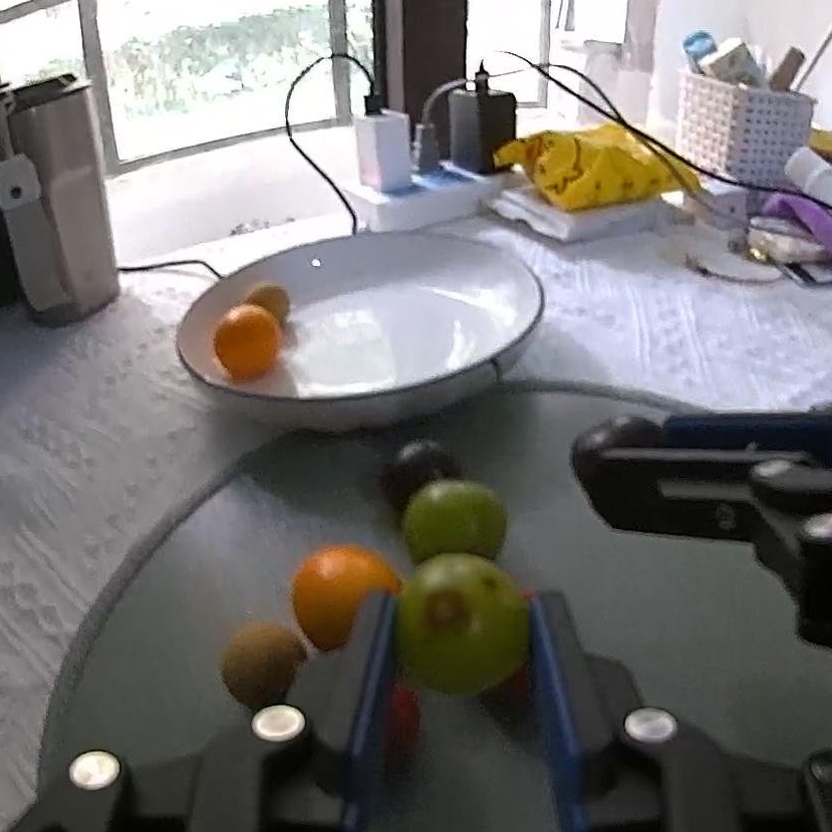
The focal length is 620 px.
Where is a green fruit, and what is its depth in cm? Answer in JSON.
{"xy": [460, 612], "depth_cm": 11.4}
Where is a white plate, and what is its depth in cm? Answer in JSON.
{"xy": [403, 326], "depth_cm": 31.3}
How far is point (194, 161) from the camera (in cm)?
154.8
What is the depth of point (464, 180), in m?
0.441
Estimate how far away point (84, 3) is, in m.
1.139
